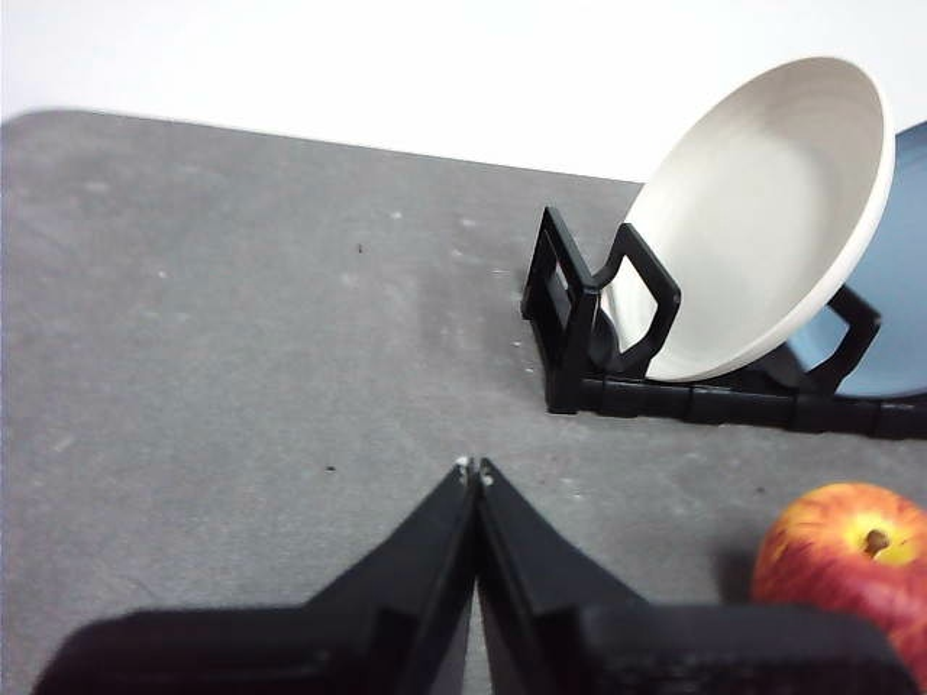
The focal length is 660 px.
**Question:** Give me the depth of the light blue plate at [890, 275]. Use metres.
**Answer:** About 0.425 metres.

**Question:** Identify whether the light blue plate at [890, 275] is left or right of the gripper in the image.
**Answer:** I'd say right.

